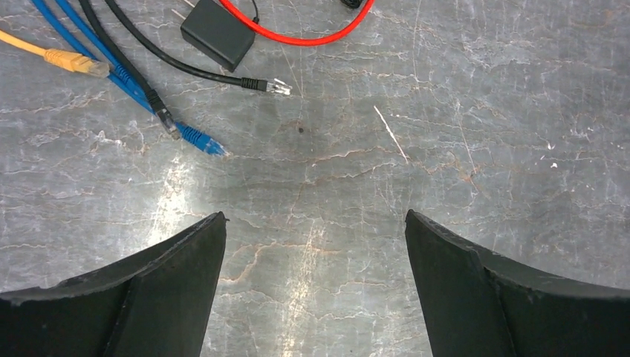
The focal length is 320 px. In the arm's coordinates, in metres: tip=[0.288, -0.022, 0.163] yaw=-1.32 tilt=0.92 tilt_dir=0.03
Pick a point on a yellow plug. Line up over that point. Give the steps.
Yellow plug: at (68, 59)
Going straight down, the gripper lands at: (270, 201)
Gap right in the image ≈ -0.152 m
Gap up in the image ≈ 0.107 m
Image right, in the arm's axes = (cos(yaw), sin(yaw)) = (cos(-1.32), sin(-1.32)) = (0.248, -0.969)
Image up, in the arm's axes = (-sin(yaw), cos(yaw)) = (0.969, 0.248)
Move = gap right * image right + gap up * image up = -0.152 * (0.248, -0.969) + 0.107 * (0.969, 0.248) = (0.066, 0.174) m
Goal = tip + move = (0.288, -0.022) + (0.066, 0.174) = (0.354, 0.152) m
Distance to move = sqrt(0.066^2 + 0.174^2) = 0.186 m
Lined up to begin with (within 0.02 m)? 0.186 >= 0.02, so no
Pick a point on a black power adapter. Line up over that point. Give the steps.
Black power adapter: at (215, 33)
Going straight down, the gripper lands at: (270, 201)
Gap right in the image ≈ -0.049 m
Gap up in the image ≈ 0.135 m
Image right, in the arm's axes = (cos(yaw), sin(yaw)) = (cos(-1.32), sin(-1.32)) = (0.248, -0.969)
Image up, in the arm's axes = (-sin(yaw), cos(yaw)) = (0.969, 0.248)
Move = gap right * image right + gap up * image up = -0.049 * (0.248, -0.969) + 0.135 * (0.969, 0.248) = (0.119, 0.081) m
Goal = tip + move = (0.288, -0.022) + (0.119, 0.081) = (0.407, 0.059) m
Distance to move = sqrt(0.119^2 + 0.081^2) = 0.144 m
Lined up to begin with (within 0.02 m)? 0.144 >= 0.02, so no
